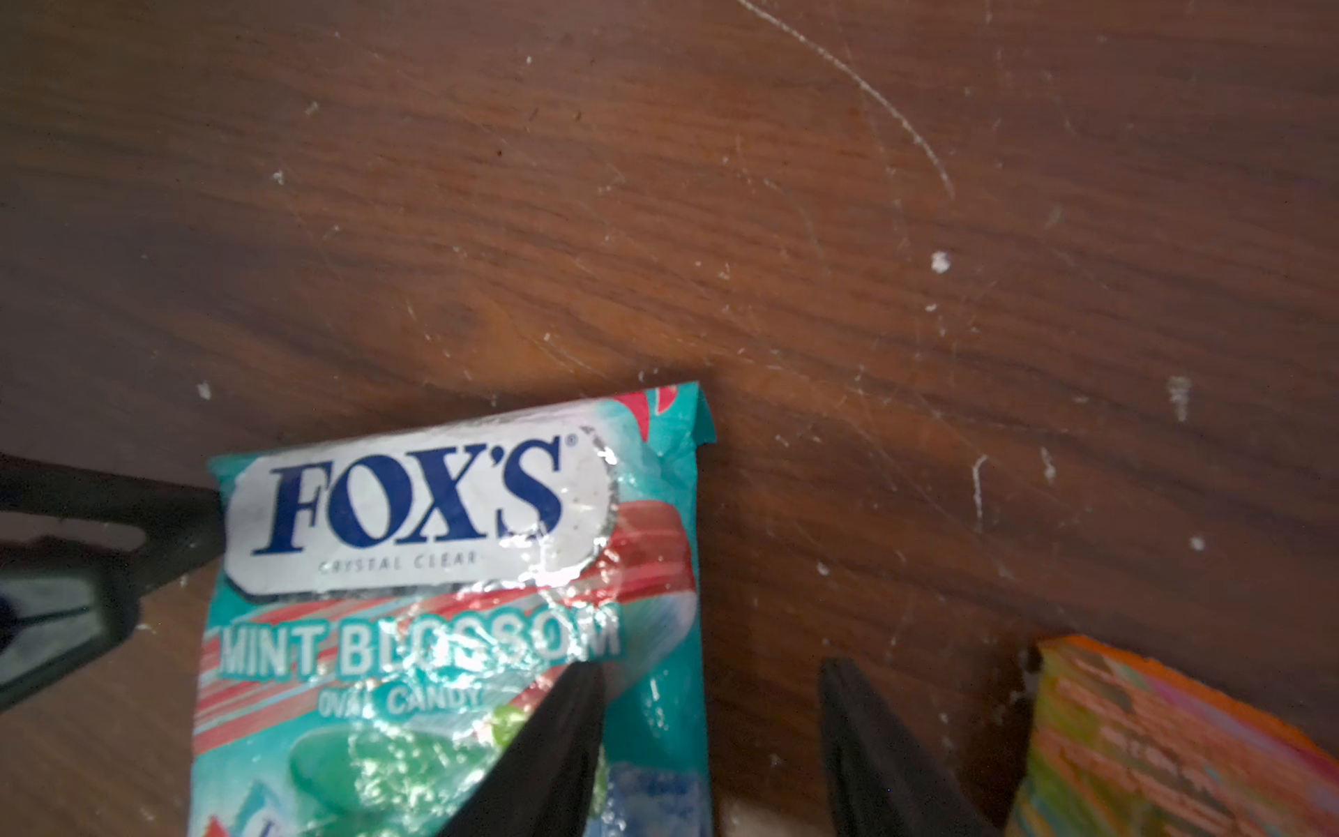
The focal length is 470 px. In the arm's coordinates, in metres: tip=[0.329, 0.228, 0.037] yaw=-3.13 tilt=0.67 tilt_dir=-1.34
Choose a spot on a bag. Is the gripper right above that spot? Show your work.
Bag: pixel (448, 559)
Where the gripper would land: (694, 686)
Offset right in the picture ~ -0.054 m
Offset up in the picture ~ 0.023 m
Picture right, in the arm's axes = (cos(yaw), sin(yaw)) = (cos(-3.13), sin(-3.13)) = (-1.000, -0.012)
Picture up, in the arm's axes = (-sin(yaw), cos(yaw)) = (0.012, -1.000)
Move = offset right * picture right + offset up * picture up = -0.054 * (-1.000, -0.012) + 0.023 * (0.012, -1.000) = (0.054, -0.022) m
Target = tip + move = (0.329, 0.228) + (0.054, -0.022) = (0.383, 0.206) m
Length of the move = sqrt(0.054**2 + (-0.022)**2) = 0.058 m
Lined up (within 0.02 m)? 0.058 >= 0.02, so no
